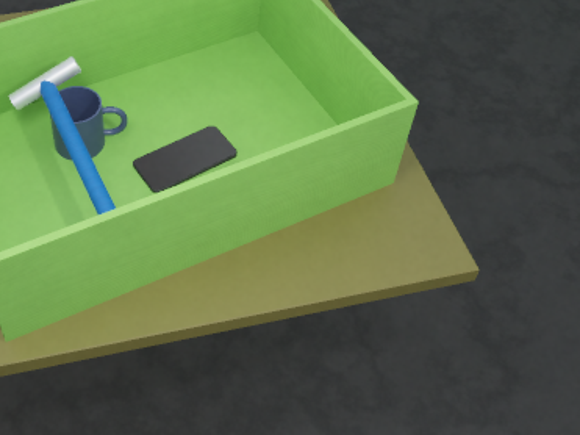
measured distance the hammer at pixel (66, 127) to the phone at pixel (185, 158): 20 cm
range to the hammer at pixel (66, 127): 111 cm
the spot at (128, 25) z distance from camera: 127 cm
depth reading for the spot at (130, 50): 131 cm
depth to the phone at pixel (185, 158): 123 cm
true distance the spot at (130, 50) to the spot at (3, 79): 21 cm
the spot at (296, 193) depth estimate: 113 cm
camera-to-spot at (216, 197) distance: 104 cm
